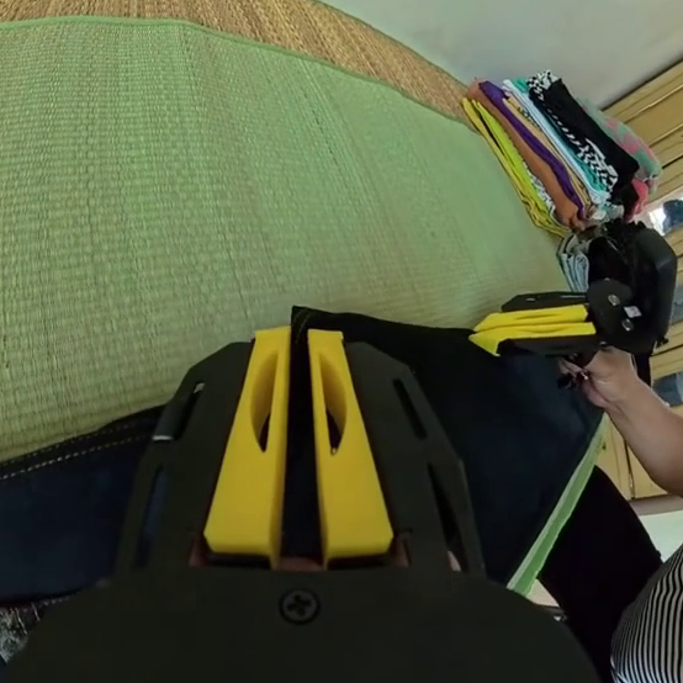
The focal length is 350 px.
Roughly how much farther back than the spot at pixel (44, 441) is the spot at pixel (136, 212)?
Roughly 3.5 inches.
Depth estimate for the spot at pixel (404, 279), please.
Roughly 17.8 inches.
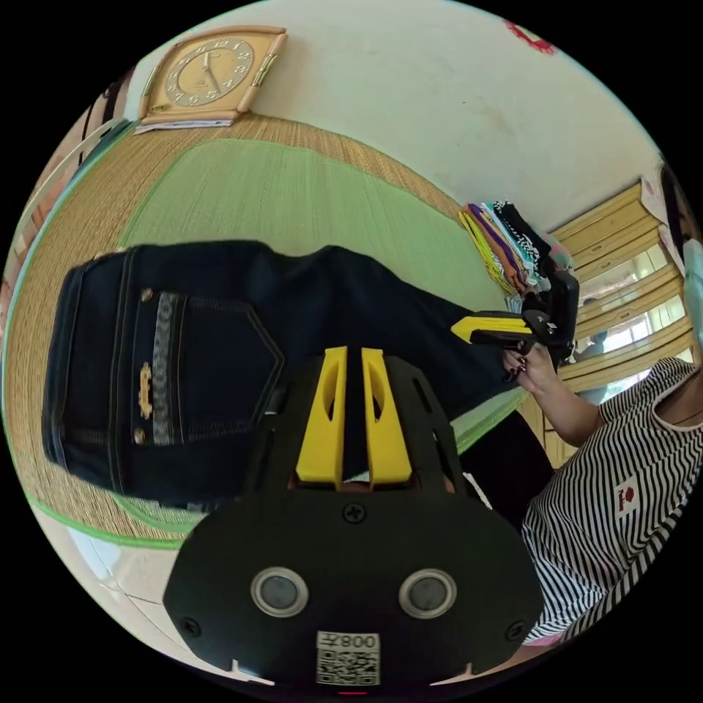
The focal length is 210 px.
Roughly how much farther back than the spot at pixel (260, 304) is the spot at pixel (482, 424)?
Roughly 9.5 inches.
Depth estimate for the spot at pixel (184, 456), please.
Roughly 6.7 inches.
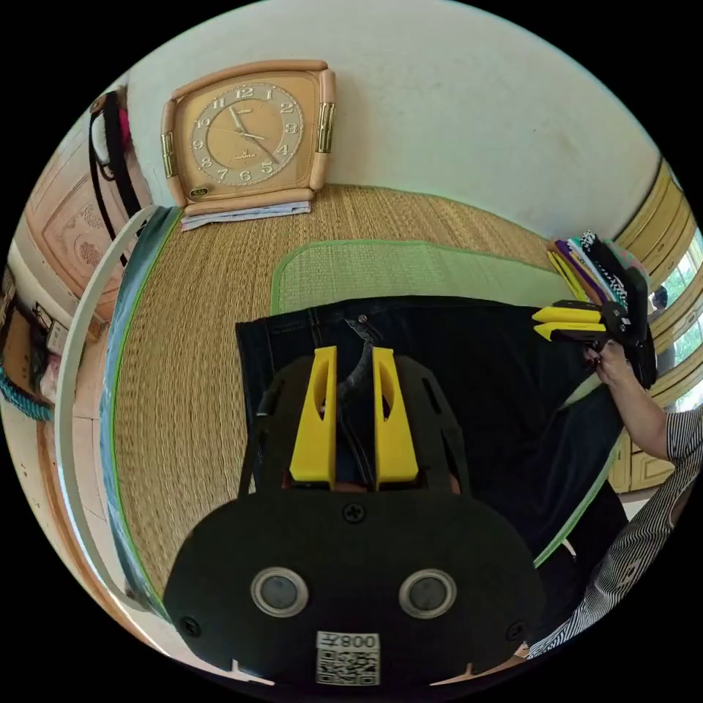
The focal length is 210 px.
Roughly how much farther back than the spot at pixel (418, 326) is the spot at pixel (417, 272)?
Roughly 3.5 inches.
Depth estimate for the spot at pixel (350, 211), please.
Roughly 20.8 inches.
